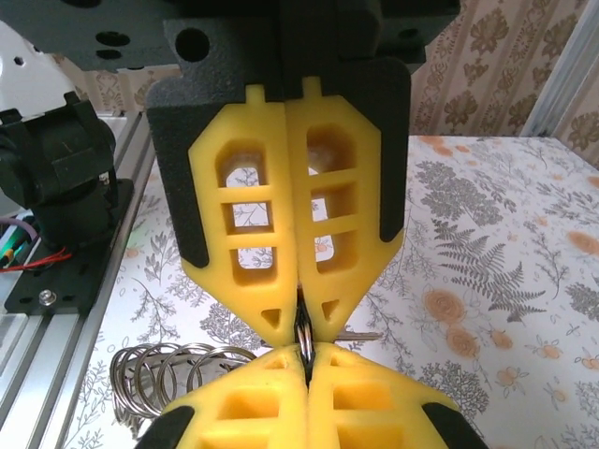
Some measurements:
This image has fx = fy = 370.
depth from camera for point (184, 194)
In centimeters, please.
7.7
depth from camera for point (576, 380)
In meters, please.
0.311
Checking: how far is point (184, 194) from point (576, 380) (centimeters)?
37.8
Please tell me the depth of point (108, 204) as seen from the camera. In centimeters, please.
41.2
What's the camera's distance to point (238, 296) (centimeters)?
8.7
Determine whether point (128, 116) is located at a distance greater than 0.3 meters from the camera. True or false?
True
